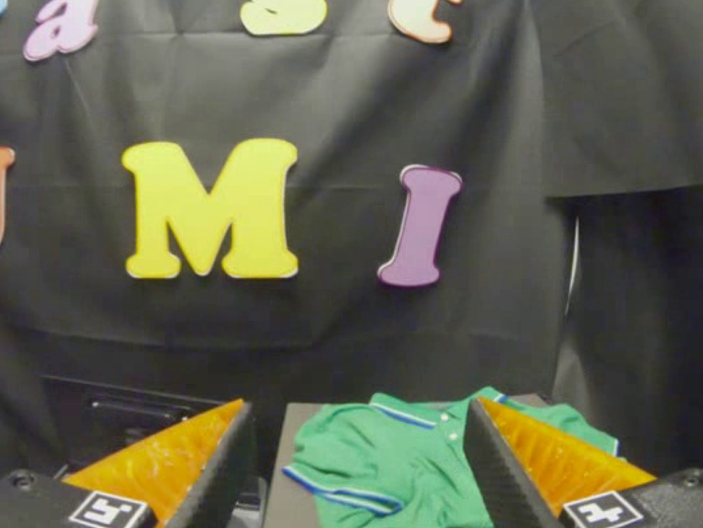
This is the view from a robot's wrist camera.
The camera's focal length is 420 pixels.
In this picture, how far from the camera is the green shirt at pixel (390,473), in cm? 38.3 centimetres from the camera.
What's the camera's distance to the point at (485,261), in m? It's 0.904 metres away.
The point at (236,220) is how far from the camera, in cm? Estimated at 82.5 centimetres.
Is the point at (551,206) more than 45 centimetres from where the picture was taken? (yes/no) yes
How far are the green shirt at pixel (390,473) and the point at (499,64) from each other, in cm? It comes to 96.8 centimetres.
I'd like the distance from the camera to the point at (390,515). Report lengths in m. Looks like 0.316 metres.
